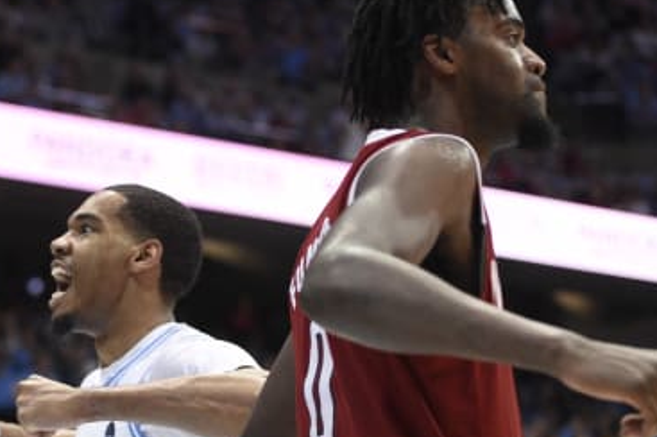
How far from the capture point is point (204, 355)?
356 centimetres

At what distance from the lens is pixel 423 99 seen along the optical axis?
2508 mm

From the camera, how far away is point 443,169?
222cm

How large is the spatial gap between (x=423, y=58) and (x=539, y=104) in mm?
188

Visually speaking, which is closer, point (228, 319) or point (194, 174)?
point (194, 174)

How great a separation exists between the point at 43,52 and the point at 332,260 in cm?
1539

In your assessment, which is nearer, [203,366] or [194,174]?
[203,366]

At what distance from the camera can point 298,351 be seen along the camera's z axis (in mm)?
2469

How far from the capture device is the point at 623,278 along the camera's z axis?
19.1m

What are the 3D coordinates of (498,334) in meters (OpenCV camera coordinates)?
(0.20, 0.13, 1.94)

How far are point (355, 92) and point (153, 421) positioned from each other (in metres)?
0.93

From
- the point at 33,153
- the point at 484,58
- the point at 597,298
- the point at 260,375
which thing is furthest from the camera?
the point at 597,298

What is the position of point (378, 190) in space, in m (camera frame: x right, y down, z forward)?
(0.07, -0.04, 2.17)

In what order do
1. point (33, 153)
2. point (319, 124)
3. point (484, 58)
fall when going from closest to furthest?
point (484, 58)
point (33, 153)
point (319, 124)

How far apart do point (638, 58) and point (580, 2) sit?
1.60 m

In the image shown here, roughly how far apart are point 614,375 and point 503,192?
1613cm

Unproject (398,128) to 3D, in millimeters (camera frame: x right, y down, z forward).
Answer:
(105, -136, 2508)

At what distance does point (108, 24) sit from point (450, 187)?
1671 centimetres

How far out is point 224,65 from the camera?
1911cm

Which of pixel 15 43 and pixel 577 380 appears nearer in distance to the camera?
pixel 577 380

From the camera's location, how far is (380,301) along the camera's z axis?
1.99m

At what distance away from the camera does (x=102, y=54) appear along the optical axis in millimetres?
17916

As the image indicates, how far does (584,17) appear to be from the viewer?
2357 cm
